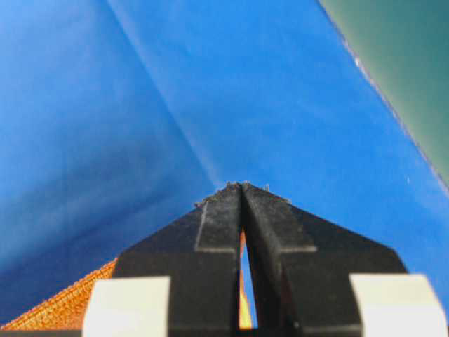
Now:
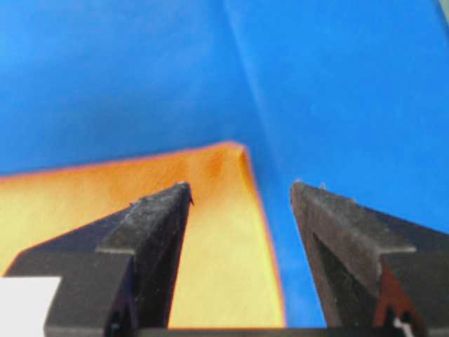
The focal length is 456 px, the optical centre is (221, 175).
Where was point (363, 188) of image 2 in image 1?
[220, 100]
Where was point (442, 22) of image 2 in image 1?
out of view
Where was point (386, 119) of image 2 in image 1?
[227, 39]
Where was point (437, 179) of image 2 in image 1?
[280, 77]
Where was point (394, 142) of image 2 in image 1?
[238, 57]
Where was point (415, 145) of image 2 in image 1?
[256, 55]
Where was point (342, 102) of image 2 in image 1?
[186, 34]
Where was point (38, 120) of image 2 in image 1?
out of view
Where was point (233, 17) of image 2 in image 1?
out of view
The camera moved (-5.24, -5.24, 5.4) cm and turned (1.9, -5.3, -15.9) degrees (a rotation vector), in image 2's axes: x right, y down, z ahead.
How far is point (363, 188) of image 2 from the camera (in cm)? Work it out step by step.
Same point in image 1: (220, 100)
Lens distortion: small
Corrected for the turn = (220, 100) rotated by (-1.9, 5.3, 15.9) degrees = (280, 123)
Parallax in x = 280 - 363 = -83 px
Pixels from centre = 280 - 221 = 59 px
Depth = (focal length * move right - pixels from centre * move ahead) / parallax = (456 * (-5.24) - 59 * 5.4) / (-83) = (-2389.44 - 318.6) / (-83) = -2708.04 / (-83) = 32.6 cm
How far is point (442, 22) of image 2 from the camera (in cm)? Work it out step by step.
Same point in image 1: out of view, so can't triangulate
Depth by eye ~ 38.3 cm
